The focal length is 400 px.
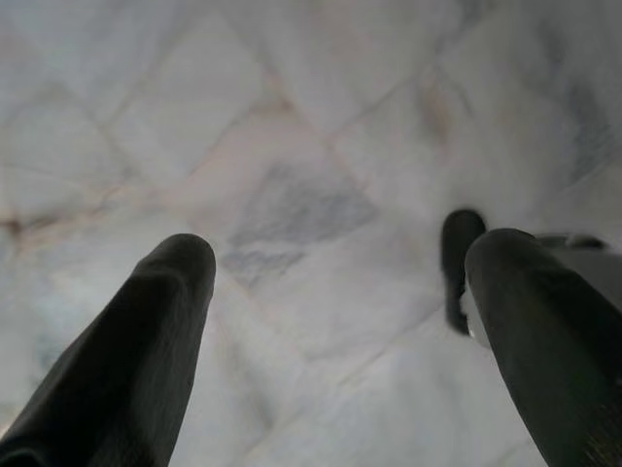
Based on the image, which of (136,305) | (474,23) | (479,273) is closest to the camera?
(136,305)

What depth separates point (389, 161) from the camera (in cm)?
59.4

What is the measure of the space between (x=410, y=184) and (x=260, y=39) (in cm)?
31.2

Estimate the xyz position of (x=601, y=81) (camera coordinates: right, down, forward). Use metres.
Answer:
(0.419, -0.220, 0.574)

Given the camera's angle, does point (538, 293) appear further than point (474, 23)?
No

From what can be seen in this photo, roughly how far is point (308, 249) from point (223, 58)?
31.5 cm

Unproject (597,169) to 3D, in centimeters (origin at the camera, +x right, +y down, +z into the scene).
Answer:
(42.2, -9.2, 58.5)

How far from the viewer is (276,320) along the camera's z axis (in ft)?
2.058

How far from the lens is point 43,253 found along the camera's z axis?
2.082ft

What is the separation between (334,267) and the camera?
24.15 inches

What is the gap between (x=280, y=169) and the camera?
603mm

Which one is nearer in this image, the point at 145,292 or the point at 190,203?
the point at 145,292

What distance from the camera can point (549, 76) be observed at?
575 mm

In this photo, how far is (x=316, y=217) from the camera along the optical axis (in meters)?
0.608

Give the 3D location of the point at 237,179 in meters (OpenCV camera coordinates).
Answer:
(-0.117, -0.080, 0.608)

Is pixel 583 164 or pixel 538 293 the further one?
pixel 583 164

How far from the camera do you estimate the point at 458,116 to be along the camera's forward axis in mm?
584

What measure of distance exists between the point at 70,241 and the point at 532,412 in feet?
2.307

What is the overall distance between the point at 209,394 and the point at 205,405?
0.020 meters

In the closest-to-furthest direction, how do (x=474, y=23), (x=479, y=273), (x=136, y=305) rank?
(x=136, y=305)
(x=479, y=273)
(x=474, y=23)

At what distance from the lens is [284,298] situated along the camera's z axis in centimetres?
62.3

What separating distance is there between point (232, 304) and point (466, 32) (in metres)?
0.543

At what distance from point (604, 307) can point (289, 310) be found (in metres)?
0.576
